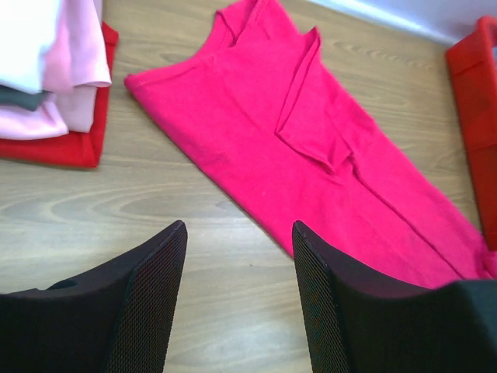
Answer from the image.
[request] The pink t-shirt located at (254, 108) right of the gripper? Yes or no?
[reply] Yes
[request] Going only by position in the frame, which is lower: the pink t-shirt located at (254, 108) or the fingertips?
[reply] The fingertips
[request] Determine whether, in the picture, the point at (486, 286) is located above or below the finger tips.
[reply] Below
